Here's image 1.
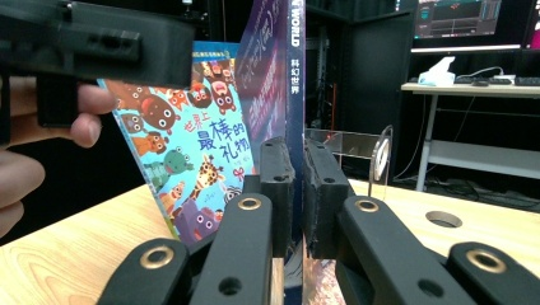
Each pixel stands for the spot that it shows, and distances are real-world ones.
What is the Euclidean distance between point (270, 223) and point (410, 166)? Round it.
212 centimetres
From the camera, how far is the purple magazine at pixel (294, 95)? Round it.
9 centimetres
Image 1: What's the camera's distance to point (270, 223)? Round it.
6 centimetres
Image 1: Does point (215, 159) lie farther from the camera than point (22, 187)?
yes
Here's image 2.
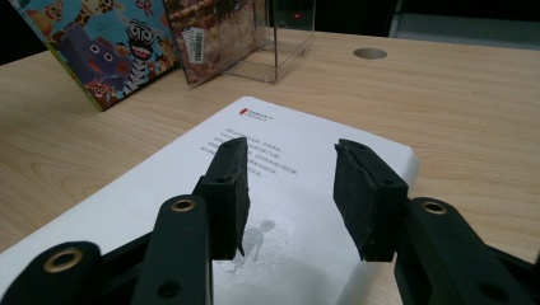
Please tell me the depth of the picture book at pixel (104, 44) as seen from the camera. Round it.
32 centimetres
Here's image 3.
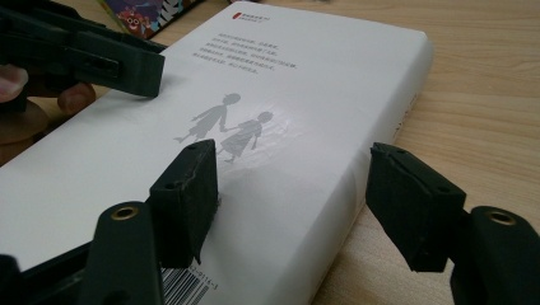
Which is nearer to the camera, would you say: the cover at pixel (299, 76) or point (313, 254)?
point (313, 254)
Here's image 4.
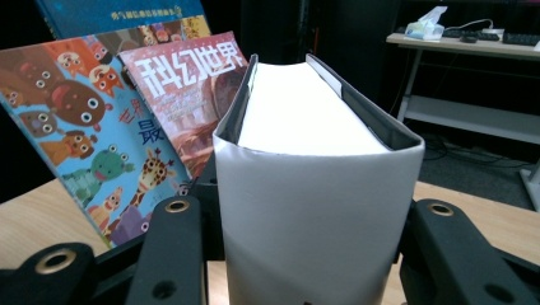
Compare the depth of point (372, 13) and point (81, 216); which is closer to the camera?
point (81, 216)
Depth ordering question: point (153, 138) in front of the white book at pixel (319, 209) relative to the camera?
no
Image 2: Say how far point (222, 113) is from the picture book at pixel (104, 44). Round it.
21 centimetres
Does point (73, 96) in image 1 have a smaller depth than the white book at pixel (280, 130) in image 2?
yes
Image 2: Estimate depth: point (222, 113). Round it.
23 centimetres
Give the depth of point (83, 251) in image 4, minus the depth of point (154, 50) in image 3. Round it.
-13 centimetres
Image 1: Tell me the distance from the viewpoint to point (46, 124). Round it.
15 centimetres
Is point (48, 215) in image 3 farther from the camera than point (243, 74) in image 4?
no
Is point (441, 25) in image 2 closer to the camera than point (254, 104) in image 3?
no
